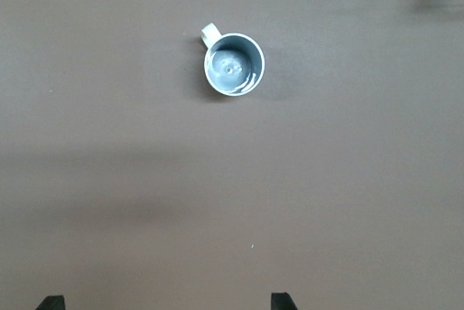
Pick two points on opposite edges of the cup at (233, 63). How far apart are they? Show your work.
Physical size ≈ 9.4 cm
Opposite edges: (231, 33), (236, 95)
Size in pixels = √((236 − 231)² + (95 − 33)²) = 62 px
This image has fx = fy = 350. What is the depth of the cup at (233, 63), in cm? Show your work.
Depth = focal length × physical size / size in pixels = 350 × 9.4 / 62 = 53.1 cm
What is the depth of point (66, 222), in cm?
62.8
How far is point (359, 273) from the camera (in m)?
0.634
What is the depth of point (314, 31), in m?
0.553
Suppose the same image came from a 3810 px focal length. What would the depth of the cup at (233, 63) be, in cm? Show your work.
Depth = focal length × physical size / size in pixels = 3810 × 9.4 / 62 = 577.6 cm
